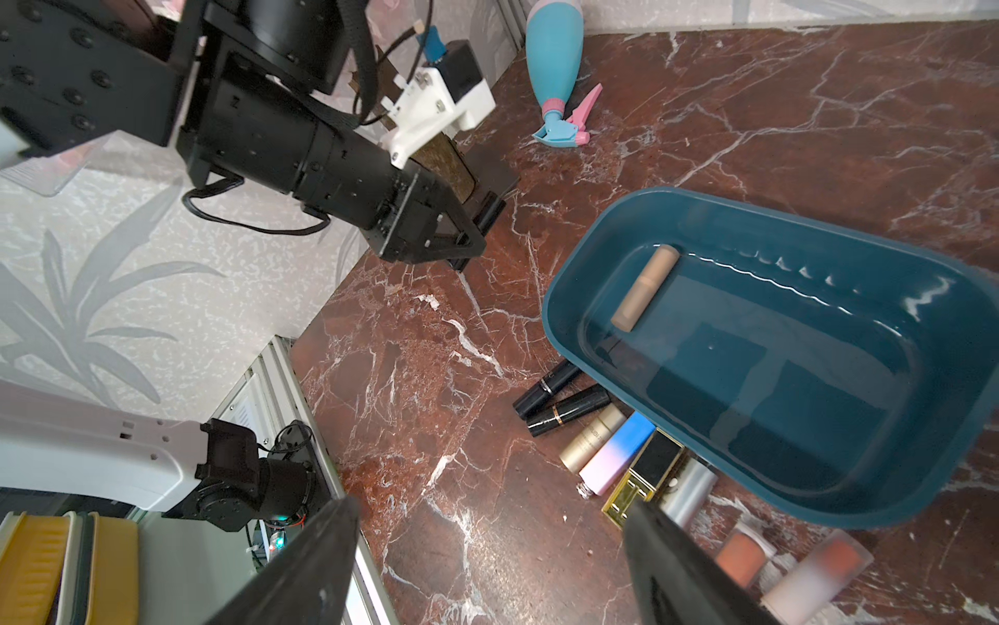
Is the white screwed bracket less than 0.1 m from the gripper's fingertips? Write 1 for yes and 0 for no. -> 0
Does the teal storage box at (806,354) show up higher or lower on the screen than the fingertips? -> higher
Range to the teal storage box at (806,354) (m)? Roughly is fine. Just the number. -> 0.26
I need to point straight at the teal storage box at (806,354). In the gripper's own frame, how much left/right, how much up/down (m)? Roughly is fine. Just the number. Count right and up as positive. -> (0.24, -0.05)
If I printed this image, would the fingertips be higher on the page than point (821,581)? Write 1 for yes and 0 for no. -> 1
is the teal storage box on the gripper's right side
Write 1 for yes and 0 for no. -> 1
